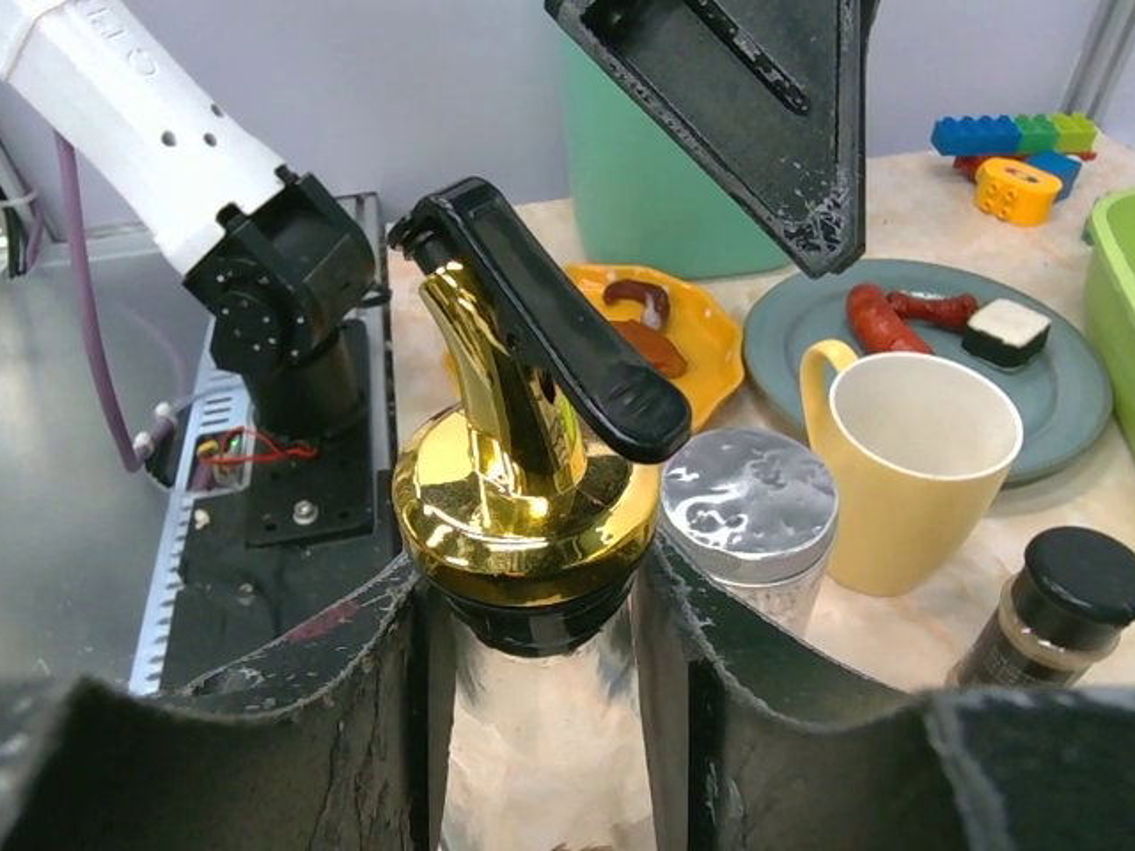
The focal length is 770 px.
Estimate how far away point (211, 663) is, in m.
0.365
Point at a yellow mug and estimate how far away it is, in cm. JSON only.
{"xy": [910, 424], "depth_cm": 37.4}
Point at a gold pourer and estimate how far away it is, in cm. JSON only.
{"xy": [524, 497], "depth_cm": 9.9}
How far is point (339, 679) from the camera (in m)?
0.074
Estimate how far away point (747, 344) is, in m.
0.501
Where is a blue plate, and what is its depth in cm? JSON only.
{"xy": [1057, 390], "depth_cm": 46.6}
